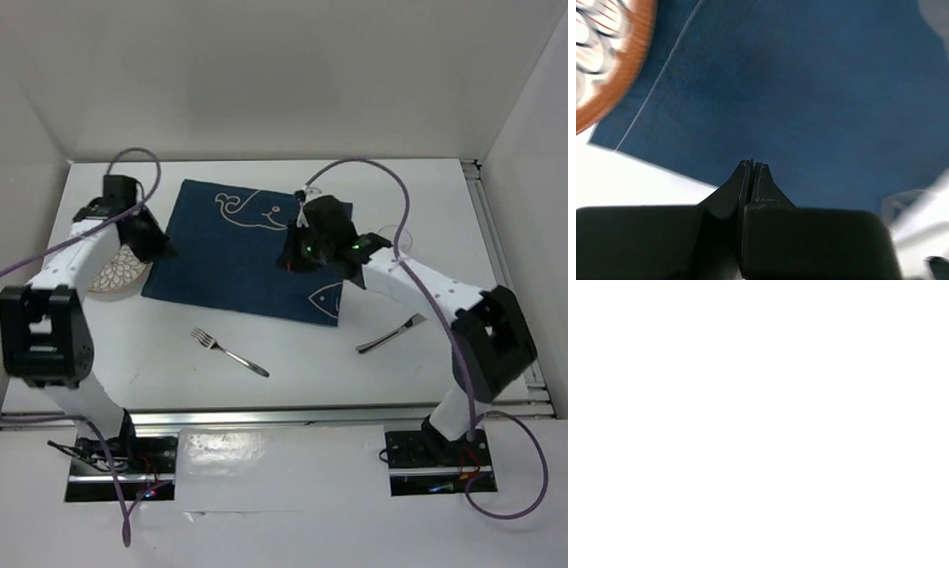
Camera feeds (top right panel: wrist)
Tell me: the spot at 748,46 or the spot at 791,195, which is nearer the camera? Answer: The spot at 748,46
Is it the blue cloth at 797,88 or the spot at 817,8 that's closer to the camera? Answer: The spot at 817,8
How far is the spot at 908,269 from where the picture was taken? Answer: About 553 mm
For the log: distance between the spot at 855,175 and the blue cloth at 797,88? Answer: About 150 mm
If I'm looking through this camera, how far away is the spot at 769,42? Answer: About 162 mm
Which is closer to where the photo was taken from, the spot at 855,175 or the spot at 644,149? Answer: The spot at 644,149
